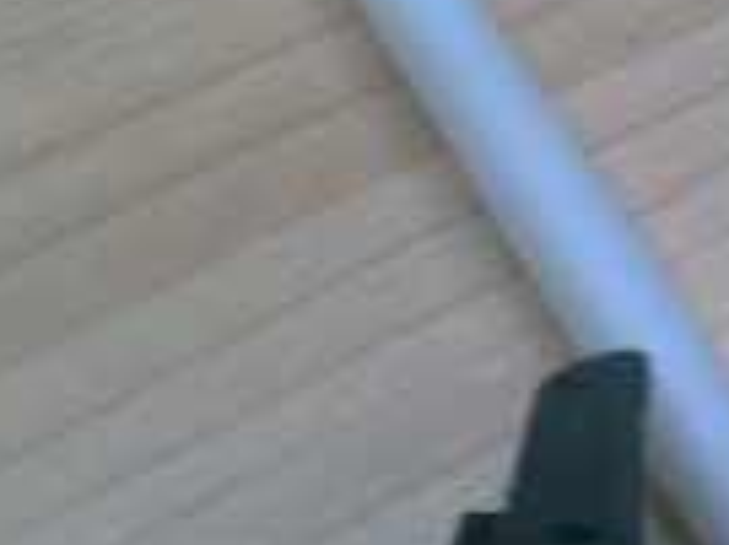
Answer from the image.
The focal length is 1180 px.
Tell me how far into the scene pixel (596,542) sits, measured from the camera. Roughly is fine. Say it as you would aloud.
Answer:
Seven centimetres
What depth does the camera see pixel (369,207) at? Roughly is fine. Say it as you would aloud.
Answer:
Thirteen centimetres
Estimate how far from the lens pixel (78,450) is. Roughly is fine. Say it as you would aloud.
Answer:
Thirteen centimetres
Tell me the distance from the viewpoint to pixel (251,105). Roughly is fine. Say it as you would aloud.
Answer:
Fourteen centimetres
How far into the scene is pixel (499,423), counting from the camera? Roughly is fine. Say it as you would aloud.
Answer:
Twelve centimetres
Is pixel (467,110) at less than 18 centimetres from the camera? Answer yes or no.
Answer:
Yes
